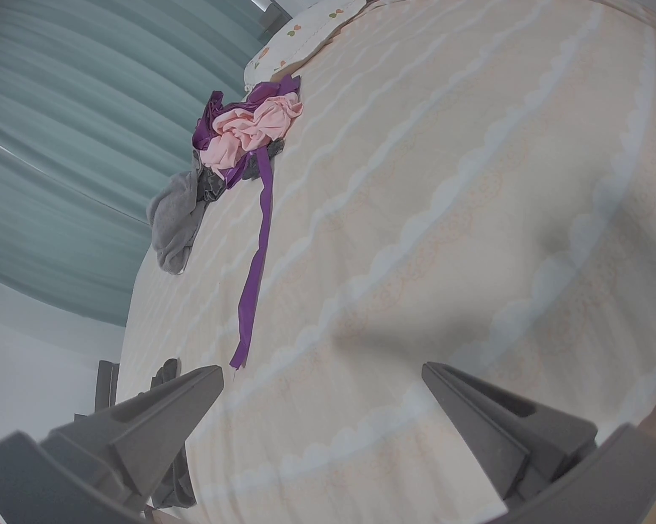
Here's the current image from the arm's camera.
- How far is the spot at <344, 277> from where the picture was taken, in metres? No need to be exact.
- 0.15 metres
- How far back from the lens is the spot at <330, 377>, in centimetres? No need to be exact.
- 13 centimetres
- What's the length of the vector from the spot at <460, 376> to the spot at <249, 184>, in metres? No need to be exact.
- 0.37 metres
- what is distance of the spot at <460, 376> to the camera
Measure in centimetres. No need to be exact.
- 7 centimetres
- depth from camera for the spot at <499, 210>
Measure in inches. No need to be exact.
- 4 inches
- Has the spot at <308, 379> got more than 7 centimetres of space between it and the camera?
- Yes
